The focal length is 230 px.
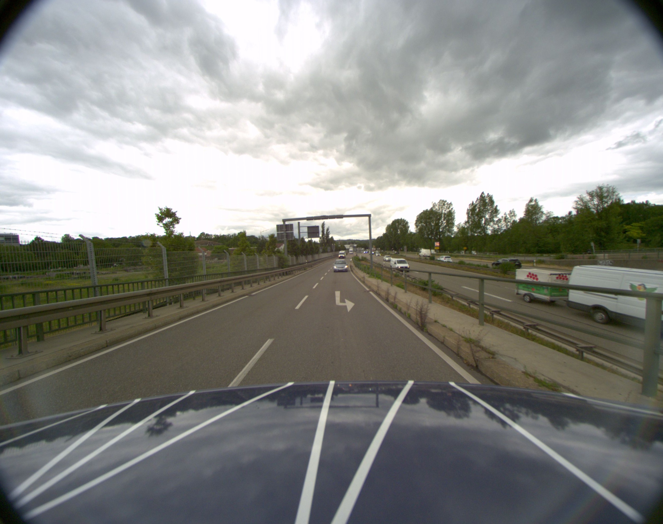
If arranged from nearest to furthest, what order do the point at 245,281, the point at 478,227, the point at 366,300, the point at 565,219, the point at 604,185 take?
the point at 366,300 → the point at 245,281 → the point at 604,185 → the point at 565,219 → the point at 478,227

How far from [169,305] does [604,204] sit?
2507 inches

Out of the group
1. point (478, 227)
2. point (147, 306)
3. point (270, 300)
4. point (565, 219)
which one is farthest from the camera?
point (478, 227)

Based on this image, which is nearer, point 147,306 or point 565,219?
point 147,306

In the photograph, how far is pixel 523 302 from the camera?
1577 centimetres

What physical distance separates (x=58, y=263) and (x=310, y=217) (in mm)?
26156

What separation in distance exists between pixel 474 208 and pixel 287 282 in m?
74.0

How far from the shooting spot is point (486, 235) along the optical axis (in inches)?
2882

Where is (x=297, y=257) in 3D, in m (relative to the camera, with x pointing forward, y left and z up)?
(34.56, 5.30, 1.09)

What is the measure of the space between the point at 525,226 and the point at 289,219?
58.9 metres

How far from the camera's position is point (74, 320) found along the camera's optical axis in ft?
15.0

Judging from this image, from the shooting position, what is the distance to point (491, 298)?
1702 centimetres

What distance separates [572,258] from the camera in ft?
130

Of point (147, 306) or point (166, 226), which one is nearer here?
point (147, 306)

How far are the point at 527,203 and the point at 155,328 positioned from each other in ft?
263

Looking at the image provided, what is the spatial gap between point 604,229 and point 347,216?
47.9 metres

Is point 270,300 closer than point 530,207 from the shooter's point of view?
Yes

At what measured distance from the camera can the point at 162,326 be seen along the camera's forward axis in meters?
6.20

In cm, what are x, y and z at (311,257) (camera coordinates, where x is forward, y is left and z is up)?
(4828, 442, 143)

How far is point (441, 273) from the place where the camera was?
3215cm

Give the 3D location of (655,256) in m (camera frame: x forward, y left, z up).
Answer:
(29.64, -41.06, 1.04)

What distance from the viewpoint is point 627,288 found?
1052cm

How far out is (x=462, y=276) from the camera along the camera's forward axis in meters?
28.4
